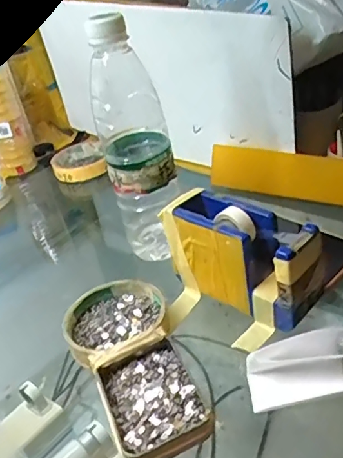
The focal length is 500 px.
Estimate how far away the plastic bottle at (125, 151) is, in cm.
46.3
